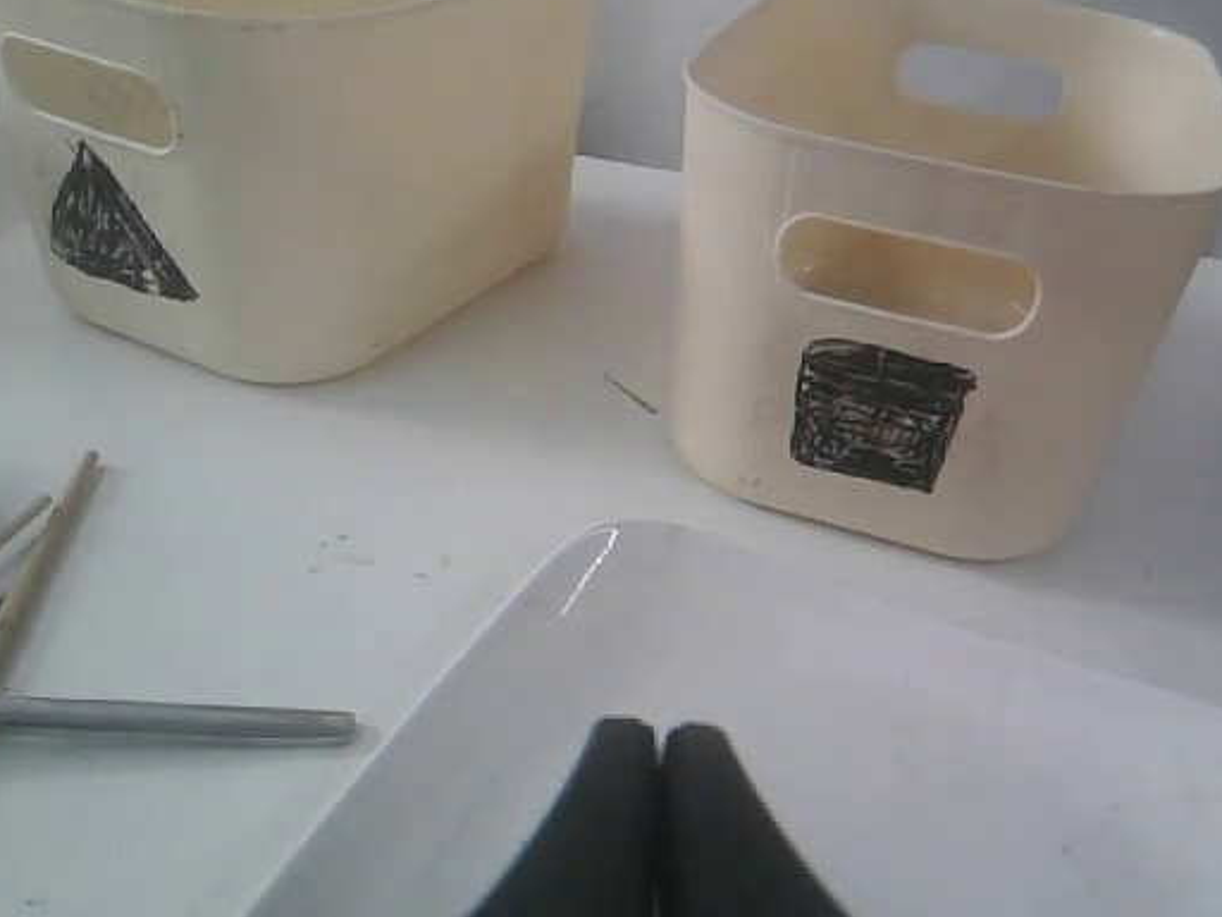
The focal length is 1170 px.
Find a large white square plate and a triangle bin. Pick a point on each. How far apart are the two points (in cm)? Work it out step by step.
Large white square plate: at (922, 848), depth ≈ 31.7 cm
Triangle bin: at (301, 154), depth ≈ 41.5 cm
Offset in the image plane ≈ 29.0 cm
Depth offset = 41.5 − 31.7 = 9.8 cm
Total distance = √(offset in the image plane² + depth offset²) = √(29.0² + 9.8²) = 30.6 cm
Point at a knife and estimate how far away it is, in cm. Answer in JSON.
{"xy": [137, 722], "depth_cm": 32.3}
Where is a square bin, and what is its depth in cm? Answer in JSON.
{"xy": [946, 275], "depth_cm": 54.9}
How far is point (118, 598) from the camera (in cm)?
37.0
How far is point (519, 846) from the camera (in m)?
0.305
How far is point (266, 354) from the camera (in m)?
0.472
